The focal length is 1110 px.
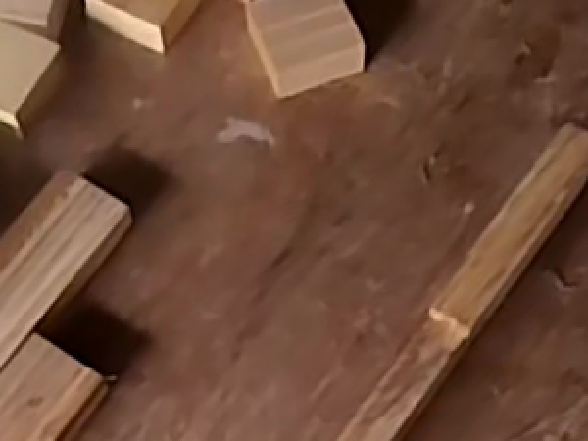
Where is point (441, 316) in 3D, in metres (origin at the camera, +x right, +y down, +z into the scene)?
(0.081, 0.053, 0.616)

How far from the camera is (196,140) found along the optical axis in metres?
0.727

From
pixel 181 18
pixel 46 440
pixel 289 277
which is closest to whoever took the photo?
pixel 46 440

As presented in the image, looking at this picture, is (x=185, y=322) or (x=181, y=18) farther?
(x=181, y=18)

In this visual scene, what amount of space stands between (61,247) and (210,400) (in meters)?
0.129

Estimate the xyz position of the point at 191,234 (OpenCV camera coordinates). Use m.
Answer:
(-0.064, 0.009, 0.695)

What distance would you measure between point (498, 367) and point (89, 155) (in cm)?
29.2

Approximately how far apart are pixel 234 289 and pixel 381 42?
0.203 m

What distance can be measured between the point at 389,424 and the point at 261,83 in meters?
0.259

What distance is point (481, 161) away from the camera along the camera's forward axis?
71.4cm

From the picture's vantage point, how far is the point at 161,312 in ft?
2.213

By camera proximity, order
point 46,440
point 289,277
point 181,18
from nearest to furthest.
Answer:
point 46,440 → point 289,277 → point 181,18

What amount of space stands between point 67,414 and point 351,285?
0.185 m

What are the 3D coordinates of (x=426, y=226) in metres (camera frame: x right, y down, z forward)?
(0.081, 0.004, 0.693)

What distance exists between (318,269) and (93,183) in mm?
149

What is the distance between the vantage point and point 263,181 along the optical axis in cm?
70.7

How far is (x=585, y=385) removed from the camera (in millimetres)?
645

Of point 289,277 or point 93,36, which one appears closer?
point 289,277

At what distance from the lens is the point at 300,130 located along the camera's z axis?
28.53 inches

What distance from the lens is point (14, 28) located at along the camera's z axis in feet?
2.402

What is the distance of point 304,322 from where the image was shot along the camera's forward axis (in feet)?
2.183

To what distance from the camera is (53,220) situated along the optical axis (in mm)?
673
